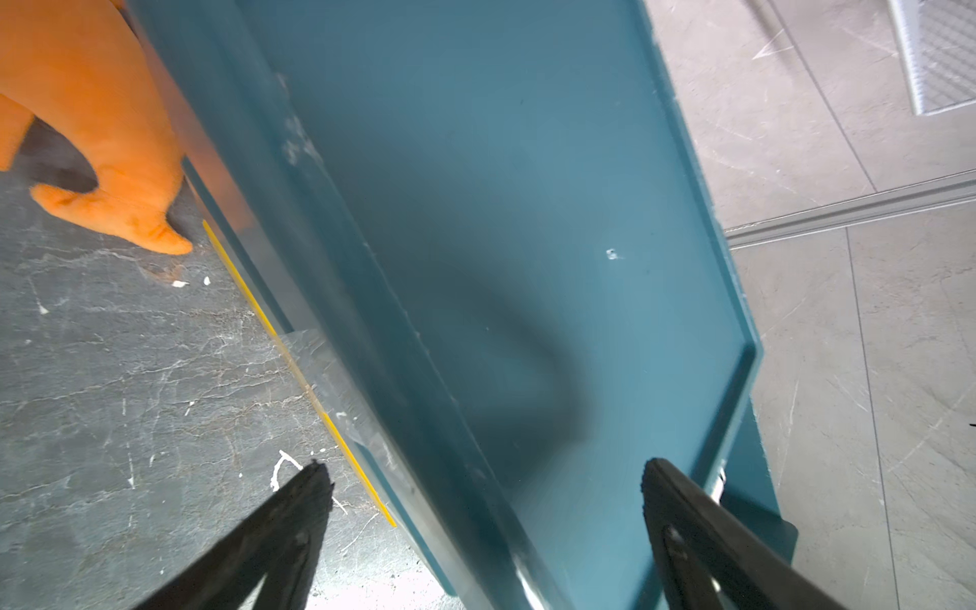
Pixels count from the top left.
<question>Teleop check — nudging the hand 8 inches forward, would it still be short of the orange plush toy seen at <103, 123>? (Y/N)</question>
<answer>N</answer>
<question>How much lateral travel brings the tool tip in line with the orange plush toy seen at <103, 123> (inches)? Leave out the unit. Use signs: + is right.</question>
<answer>-8.2</answer>
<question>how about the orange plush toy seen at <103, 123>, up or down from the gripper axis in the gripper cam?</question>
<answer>up</answer>
